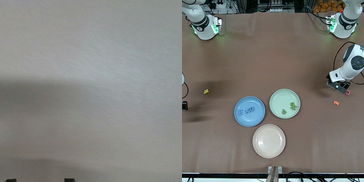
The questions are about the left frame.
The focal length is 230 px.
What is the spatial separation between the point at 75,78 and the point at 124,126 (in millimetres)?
58

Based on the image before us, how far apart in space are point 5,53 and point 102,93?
0.088 meters

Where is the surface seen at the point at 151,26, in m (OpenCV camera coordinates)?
(0.048, -0.052, 0.199)

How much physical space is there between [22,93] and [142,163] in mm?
120

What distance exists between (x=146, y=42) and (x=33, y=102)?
4.15 inches

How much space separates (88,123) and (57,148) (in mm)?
35

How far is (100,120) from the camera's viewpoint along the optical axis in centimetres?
19.7

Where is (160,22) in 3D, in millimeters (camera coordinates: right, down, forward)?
(55, -55, 200)

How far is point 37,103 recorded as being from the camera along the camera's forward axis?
0.623ft

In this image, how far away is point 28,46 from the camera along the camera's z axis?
0.614 feet

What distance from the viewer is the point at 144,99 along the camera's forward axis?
0.659 feet

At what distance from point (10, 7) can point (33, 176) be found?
14.4cm

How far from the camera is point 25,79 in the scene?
188 millimetres

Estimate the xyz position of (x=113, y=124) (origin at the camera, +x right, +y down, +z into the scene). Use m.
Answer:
(0.018, 0.029, 0.199)

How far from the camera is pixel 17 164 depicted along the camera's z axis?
19.0 cm

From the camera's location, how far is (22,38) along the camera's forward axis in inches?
7.33

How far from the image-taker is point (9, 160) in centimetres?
18.9

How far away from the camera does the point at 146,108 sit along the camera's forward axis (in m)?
0.201
